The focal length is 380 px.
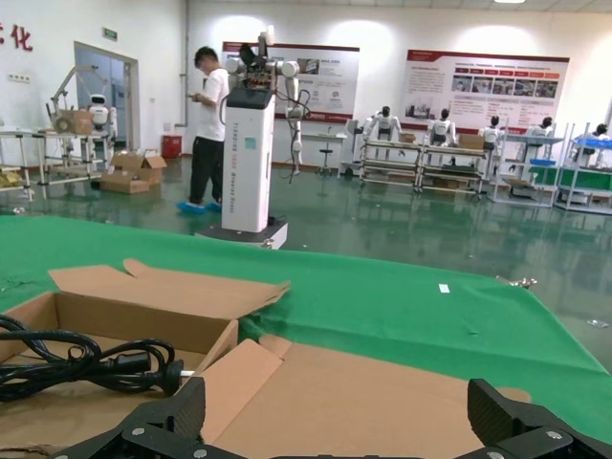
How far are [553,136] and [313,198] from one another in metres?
3.655

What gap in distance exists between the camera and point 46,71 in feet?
15.613

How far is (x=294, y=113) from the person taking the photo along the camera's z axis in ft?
8.861

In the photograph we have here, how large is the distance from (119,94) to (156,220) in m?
3.389

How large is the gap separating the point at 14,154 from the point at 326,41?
4678mm

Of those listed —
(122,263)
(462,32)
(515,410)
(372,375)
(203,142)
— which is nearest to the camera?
(515,410)

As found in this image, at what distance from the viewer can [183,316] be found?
45.8cm

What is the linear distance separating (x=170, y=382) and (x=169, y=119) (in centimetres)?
710.6

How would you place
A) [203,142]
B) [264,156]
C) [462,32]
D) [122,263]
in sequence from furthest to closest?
[462,32] > [203,142] > [264,156] > [122,263]

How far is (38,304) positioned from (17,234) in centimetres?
47.6

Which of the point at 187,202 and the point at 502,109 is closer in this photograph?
the point at 187,202

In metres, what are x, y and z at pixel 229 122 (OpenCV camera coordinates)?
(-0.518, -0.723, 2.482)

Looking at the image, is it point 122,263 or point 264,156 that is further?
point 264,156

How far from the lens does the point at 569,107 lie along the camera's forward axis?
567.9 cm

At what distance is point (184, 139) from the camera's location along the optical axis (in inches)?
272.70

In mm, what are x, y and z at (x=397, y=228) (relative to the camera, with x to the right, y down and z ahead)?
(944, -40, 3971)

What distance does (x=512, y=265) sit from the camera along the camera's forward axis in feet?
10.249

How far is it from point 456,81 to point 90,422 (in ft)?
21.658

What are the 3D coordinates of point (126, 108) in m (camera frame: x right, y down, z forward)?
(-2.939, -1.999, 6.026)

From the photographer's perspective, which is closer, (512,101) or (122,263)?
(122,263)

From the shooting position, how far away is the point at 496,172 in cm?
556.2

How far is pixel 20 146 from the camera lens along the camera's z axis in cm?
435.5

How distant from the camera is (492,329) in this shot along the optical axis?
0.560 meters
